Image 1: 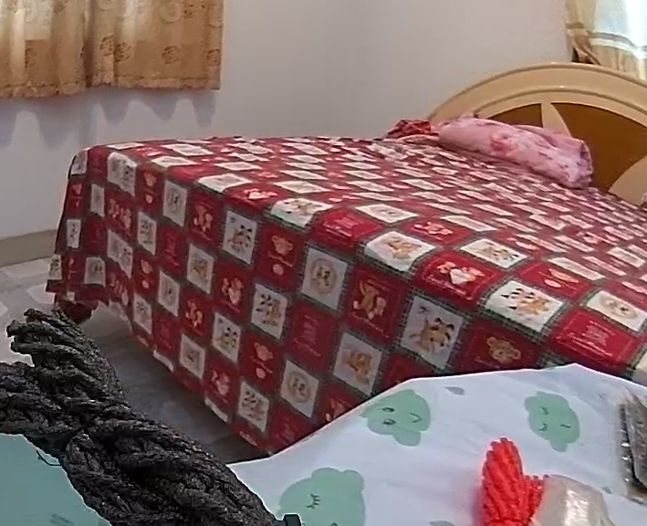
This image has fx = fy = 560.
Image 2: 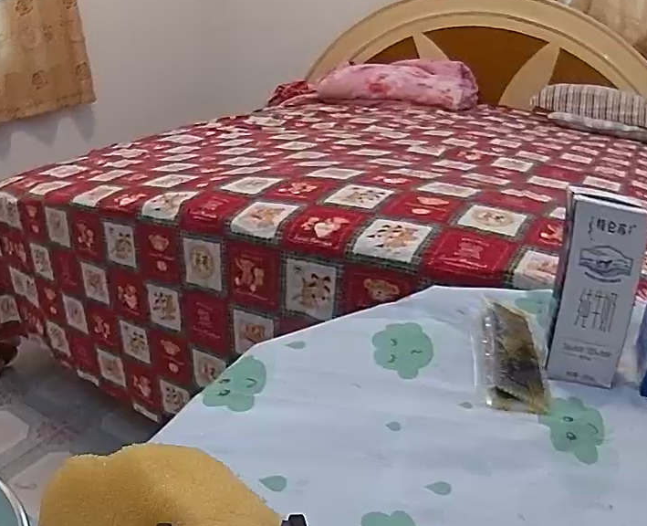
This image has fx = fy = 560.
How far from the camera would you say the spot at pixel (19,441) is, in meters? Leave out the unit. 1.19
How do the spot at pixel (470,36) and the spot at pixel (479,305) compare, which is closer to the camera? spot at pixel (479,305)
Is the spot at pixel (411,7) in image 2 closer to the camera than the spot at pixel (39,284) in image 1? No.
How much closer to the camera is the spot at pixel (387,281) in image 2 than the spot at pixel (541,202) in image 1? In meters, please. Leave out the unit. 0.84
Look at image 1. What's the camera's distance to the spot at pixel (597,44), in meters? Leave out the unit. 2.29
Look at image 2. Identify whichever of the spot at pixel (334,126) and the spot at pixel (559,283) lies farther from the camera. spot at pixel (334,126)
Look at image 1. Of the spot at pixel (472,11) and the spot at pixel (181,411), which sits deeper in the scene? spot at pixel (472,11)
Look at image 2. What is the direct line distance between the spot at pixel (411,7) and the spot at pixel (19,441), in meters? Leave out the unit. 2.41
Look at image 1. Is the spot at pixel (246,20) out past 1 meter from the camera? Yes.
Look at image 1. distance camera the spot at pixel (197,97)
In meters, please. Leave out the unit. 2.48
